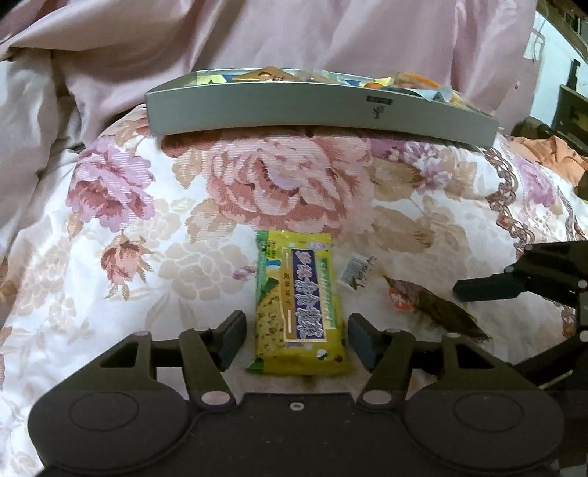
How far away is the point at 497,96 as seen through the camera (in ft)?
1.632

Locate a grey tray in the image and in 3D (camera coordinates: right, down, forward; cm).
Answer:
(312, 114), at (1.2, -10.8, 19.3)

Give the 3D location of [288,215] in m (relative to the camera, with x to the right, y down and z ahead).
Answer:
(-0.007, -0.031, 0.226)

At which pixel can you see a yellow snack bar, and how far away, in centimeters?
(300, 305), 15.9 centimeters

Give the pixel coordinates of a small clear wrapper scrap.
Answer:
(355, 270)

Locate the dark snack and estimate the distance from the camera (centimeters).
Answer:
(434, 306), 17.8 centimeters

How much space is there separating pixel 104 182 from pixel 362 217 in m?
0.233

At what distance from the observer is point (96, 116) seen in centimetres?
23.7

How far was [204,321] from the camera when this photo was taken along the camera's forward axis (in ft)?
0.531

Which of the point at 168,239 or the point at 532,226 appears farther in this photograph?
the point at 532,226

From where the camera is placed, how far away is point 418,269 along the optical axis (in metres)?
0.204

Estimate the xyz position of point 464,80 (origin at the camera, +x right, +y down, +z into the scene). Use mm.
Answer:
(411, -425, 480)

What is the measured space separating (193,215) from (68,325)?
13.7 centimetres

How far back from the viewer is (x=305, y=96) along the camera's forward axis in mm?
180

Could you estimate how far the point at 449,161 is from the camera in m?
0.237

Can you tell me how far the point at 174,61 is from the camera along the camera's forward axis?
30.7 cm

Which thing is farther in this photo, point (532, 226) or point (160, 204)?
point (532, 226)

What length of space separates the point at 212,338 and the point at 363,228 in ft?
0.527

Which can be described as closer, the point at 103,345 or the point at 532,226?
the point at 103,345

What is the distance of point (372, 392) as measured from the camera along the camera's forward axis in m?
0.062

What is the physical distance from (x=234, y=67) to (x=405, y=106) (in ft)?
1.161
